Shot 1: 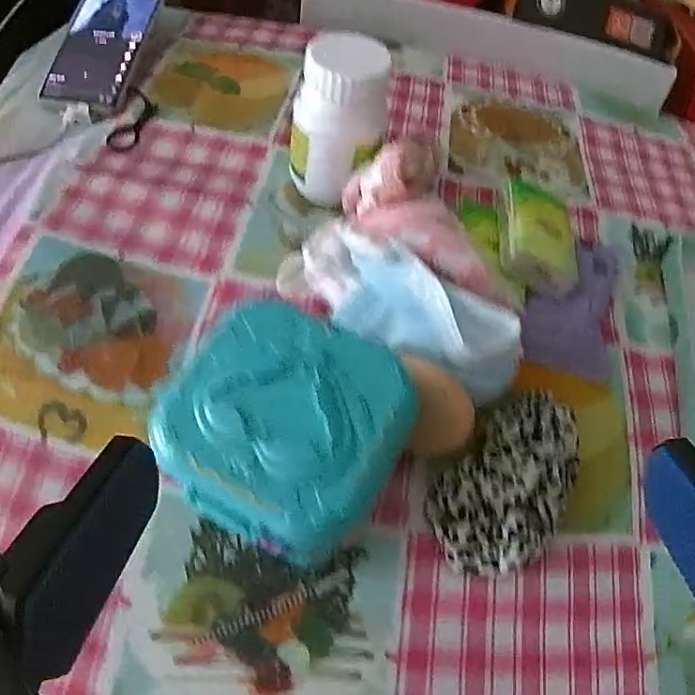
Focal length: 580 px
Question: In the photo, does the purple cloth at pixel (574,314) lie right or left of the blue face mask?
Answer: right

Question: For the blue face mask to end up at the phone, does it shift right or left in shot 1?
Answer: left

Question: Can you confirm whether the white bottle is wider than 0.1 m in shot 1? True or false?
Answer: false

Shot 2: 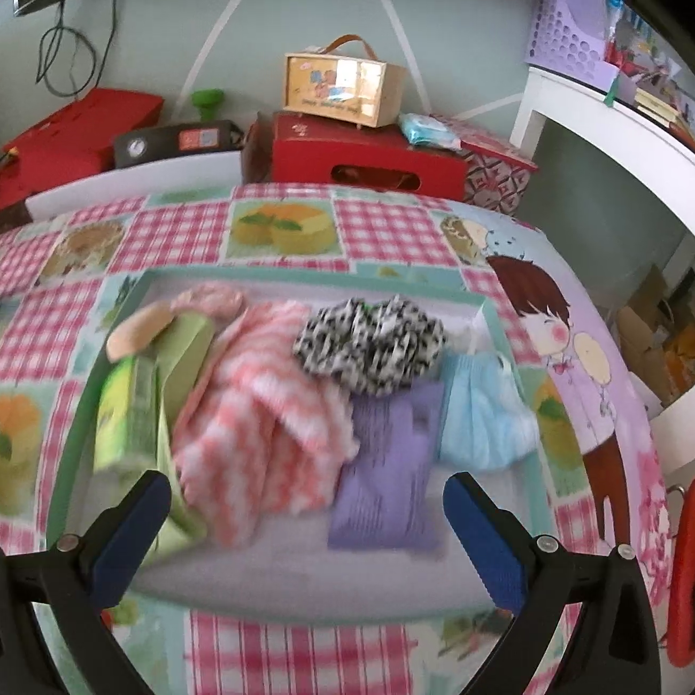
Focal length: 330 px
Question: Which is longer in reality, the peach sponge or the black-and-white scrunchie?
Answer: black-and-white scrunchie

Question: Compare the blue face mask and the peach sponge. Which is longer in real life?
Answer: blue face mask

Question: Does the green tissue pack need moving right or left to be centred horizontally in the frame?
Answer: right

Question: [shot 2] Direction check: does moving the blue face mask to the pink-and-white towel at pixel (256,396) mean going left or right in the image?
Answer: left

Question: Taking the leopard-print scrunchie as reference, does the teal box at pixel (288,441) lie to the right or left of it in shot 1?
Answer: left

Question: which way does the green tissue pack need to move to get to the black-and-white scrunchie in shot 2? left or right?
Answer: right

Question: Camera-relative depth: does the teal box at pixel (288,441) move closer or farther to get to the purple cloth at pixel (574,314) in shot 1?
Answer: farther

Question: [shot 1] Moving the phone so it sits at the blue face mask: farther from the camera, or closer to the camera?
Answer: closer

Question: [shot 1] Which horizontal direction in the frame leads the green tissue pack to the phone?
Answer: left

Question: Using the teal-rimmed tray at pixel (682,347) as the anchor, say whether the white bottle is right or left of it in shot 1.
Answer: left

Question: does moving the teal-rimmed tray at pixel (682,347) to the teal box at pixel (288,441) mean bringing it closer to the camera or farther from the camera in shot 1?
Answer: closer

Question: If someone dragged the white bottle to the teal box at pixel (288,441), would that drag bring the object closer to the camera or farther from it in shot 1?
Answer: closer

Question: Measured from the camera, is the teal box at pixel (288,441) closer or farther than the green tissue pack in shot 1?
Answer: closer

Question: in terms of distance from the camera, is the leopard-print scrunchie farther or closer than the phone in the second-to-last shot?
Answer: closer

